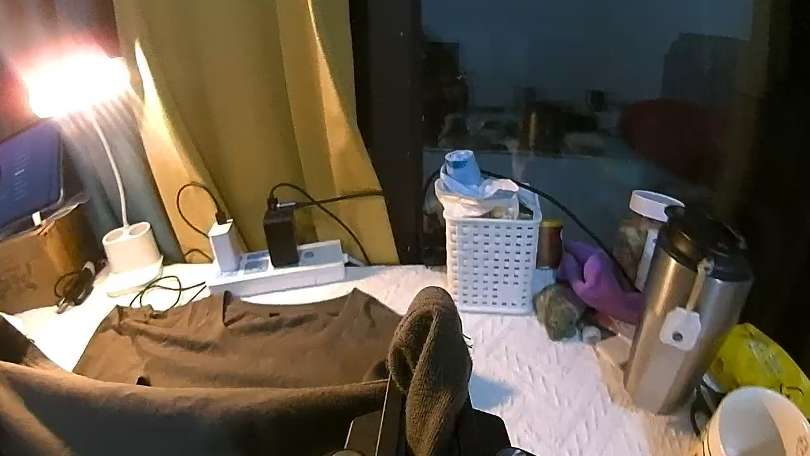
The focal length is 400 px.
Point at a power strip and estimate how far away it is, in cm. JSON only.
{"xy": [323, 260], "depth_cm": 50.0}
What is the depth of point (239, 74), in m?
0.396
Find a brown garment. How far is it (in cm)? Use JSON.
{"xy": [222, 339], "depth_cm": 39.2}
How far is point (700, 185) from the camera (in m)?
0.564
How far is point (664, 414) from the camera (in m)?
0.289
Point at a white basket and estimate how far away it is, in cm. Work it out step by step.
Location: (491, 254)
Edge pixels: (446, 252), (536, 252)
Apparent size = 536 - 446 = 90 px
True size ≈ 9.2 cm
Depth = focal length * true size / apparent size = 400 * 9.2 / 90 = 40.9 cm
